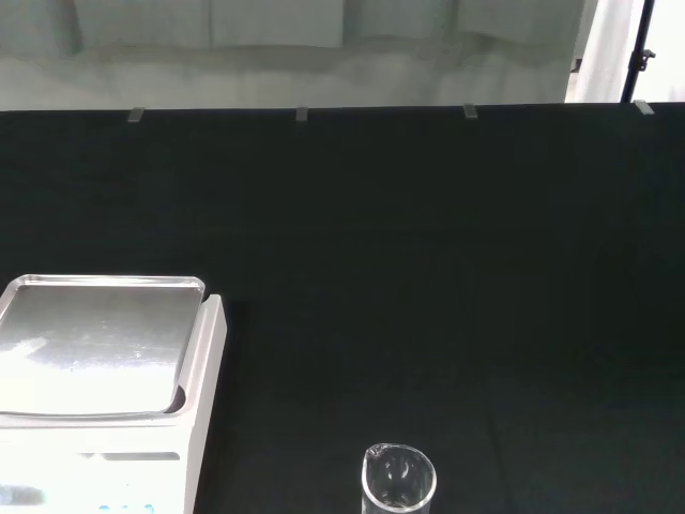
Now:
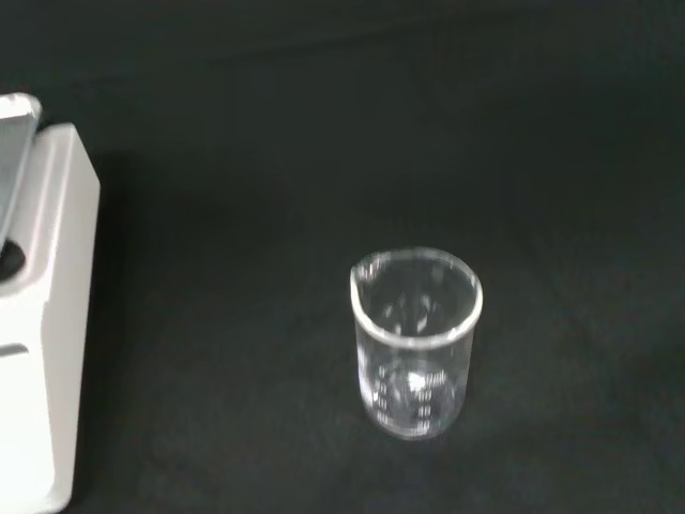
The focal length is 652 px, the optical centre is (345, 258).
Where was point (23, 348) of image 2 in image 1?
[176, 456]
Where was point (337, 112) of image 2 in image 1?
[392, 300]
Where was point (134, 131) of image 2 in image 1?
[254, 287]
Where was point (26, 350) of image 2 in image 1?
[178, 458]
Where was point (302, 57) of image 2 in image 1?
[378, 245]
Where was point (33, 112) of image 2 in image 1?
[200, 289]
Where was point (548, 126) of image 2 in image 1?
[536, 344]
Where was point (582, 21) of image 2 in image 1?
[591, 255]
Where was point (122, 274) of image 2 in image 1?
[231, 400]
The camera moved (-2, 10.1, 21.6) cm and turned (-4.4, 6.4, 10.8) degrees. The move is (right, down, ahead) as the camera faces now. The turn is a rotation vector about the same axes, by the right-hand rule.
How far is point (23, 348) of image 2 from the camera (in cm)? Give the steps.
Same point in image 1: (176, 456)
Lens distortion: small
Without the rotation = (176, 456) rotated by (4.4, -6.4, -10.8) degrees = (137, 443)
Disparity in x = 137 - 23 = 114 px
Pixels from centre = 137 - 345 = -208 px
Depth = (focal length * move right - pixels from centre * move ahead) / disparity = (652 * (-2) - (-208) * 21.6) / 114 = (-1304 - (-4492.8)) / 114 = 3188.8 / 114 = 28.0 cm
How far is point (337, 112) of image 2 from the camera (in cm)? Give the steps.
Same point in image 1: (392, 300)
Lens distortion: small
Without the rotation = (392, 300) rotated by (4.4, -6.4, -10.8) degrees = (322, 247)
Disparity in y = 247 - 112 = 135 px
Pixels from centre = 247 - 258 = -11 px
Depth = (focal length * move down - pixels from centre * move ahead) / disparity = (652 * 10.1 - (-11) * 21.6) / 135 = (6585.2 - (-237.6)) / 135 = 6822.8 / 135 = 50.5 cm
